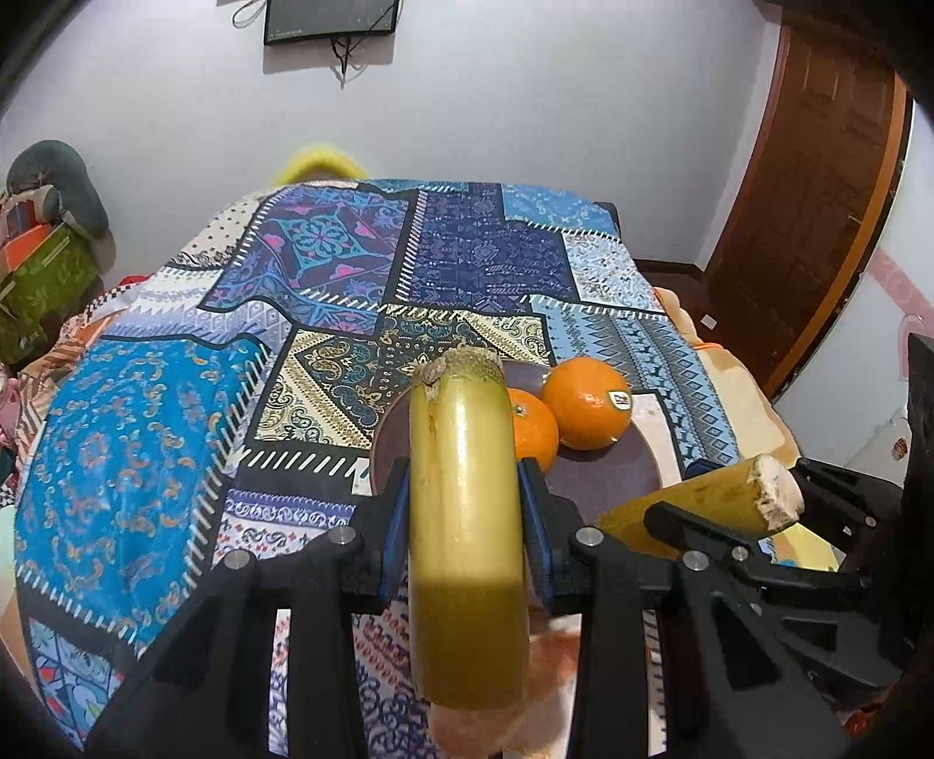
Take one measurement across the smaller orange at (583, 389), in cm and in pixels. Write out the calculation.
Physical size: about 6.3 cm
Edges: (570, 359), (608, 445)
Size in the image = sqrt((608 - 570)^2 + (445 - 359)^2) = 94 px
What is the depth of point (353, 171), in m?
1.018
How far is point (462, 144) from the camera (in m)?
1.072
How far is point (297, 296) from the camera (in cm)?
31.1
